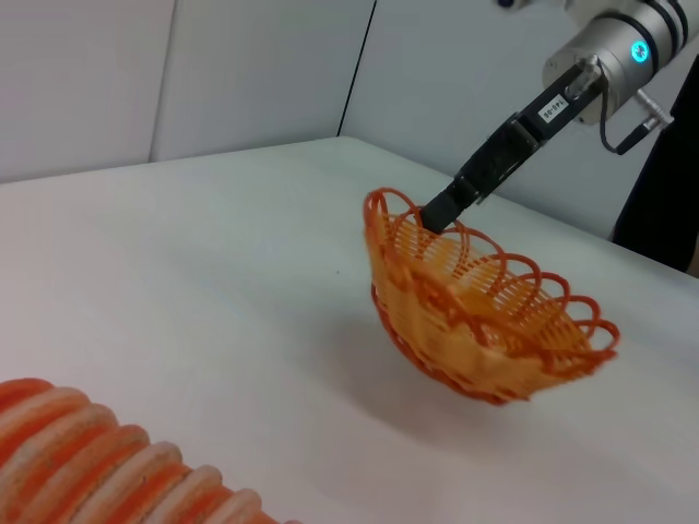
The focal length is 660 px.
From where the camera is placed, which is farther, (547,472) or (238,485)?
(547,472)

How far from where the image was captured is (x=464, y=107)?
2.660 ft

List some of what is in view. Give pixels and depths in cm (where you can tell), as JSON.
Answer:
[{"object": "white wall", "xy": [252, 76], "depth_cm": 65.4}, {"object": "raised basket", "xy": [481, 329]}]

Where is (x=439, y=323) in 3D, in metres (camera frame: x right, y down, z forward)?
(0.046, 0.028, 0.311)

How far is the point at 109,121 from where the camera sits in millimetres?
518

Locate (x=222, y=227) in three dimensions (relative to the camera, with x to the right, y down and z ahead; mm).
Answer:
(-90, -28, 500)

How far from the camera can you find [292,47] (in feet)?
2.265

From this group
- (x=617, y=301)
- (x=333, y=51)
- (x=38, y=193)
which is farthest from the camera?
(x=333, y=51)

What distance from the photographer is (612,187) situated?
759 millimetres

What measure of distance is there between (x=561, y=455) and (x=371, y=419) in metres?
0.106

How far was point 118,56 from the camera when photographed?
0.497 meters

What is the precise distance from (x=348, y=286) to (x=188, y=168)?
0.215 meters

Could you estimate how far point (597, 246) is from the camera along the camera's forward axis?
2.417ft

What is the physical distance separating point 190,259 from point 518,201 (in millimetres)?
493

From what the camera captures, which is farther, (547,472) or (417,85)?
(417,85)

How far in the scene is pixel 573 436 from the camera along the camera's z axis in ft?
1.237

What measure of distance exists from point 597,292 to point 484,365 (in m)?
0.341

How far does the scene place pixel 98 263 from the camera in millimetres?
401
